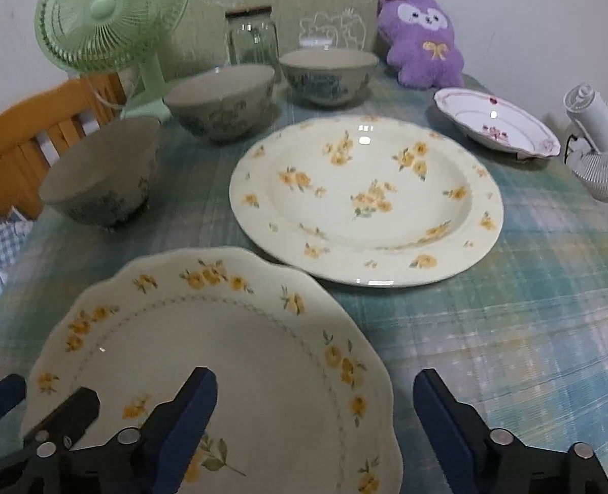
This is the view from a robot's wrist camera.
Prompt: Could you check if the spot at (365,40) is closer to the camera than 300 mm?
A) Yes B) No
Response: B) No

Prompt: What's the spatial distance between the spot at (365,40) and the spot at (234,123)?
A) 894 mm B) 1332 mm C) 600 mm D) 403 mm
Response: D) 403 mm

Prompt: How far do you reckon the spot at (135,349) is from the spot at (215,491)?
A) 198 mm B) 97 mm C) 138 mm
Response: B) 97 mm

Prompt: In three-dimensional space, how far apart are the spot at (555,224) and the spot at (69,205)?
A) 128 mm B) 766 mm C) 233 mm D) 422 mm
Response: D) 422 mm

